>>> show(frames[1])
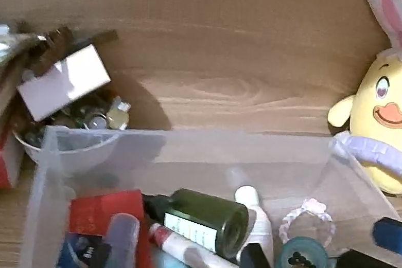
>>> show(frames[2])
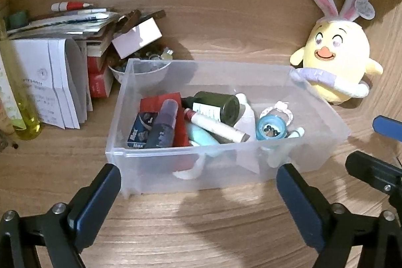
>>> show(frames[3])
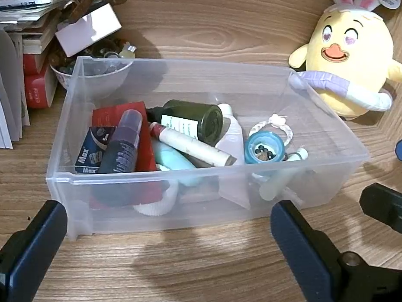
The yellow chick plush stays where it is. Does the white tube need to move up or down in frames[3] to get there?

up

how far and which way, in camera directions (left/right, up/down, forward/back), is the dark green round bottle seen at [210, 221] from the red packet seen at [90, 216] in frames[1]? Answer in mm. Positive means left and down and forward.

-84, 1, -11

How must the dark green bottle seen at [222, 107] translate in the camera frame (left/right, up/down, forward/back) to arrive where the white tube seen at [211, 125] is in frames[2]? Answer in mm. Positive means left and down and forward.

13, 21, 2

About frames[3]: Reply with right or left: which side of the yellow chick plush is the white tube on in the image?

left

